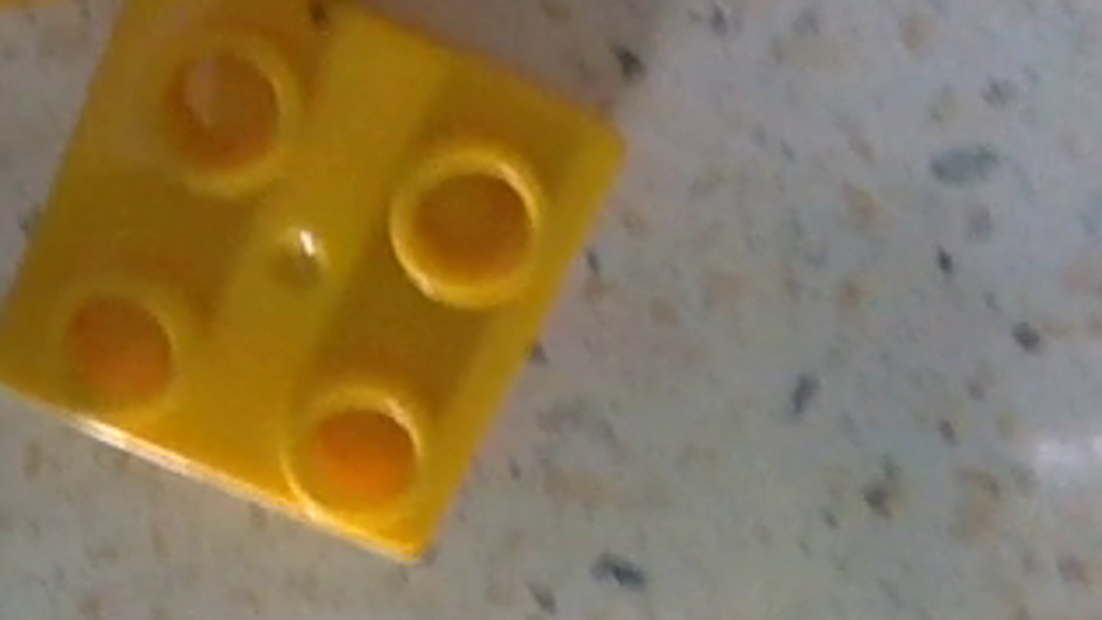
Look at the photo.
**need width of the yellow brick located at (313, 281)
(Unit: cm)**
3.0 centimetres

**Could you estimate how far the yellow brick located at (313, 281) is from the camera (cm)?**
8.4 centimetres

